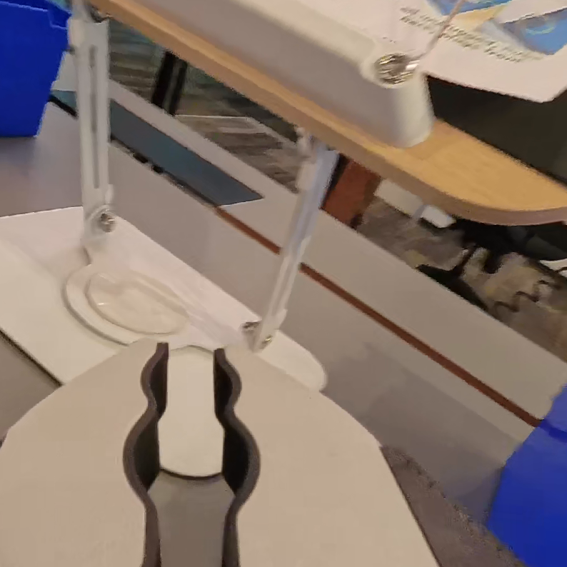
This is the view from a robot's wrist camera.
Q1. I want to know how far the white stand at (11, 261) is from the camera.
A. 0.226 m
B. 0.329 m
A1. B.

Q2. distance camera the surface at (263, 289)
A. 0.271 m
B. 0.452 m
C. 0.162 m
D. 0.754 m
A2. B.

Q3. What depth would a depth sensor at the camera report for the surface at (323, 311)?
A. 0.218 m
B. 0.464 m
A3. B.

